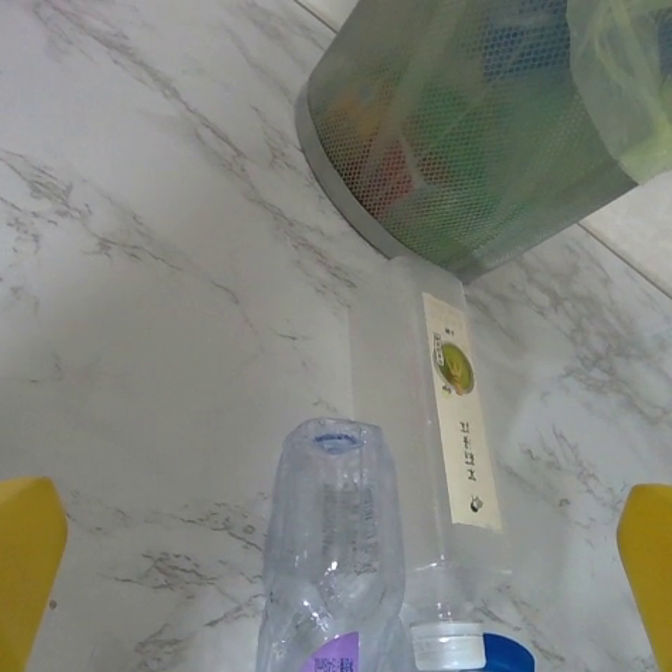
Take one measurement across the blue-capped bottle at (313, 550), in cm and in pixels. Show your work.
Physical size ~ 6.0 cm
Opposite edges: (265, 547), (402, 557)
Apparent size = sqrt((402 - 265)**2 + (557 - 547)**2) = 137 px
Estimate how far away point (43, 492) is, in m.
0.09
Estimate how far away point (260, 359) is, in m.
0.29
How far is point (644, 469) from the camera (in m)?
0.50
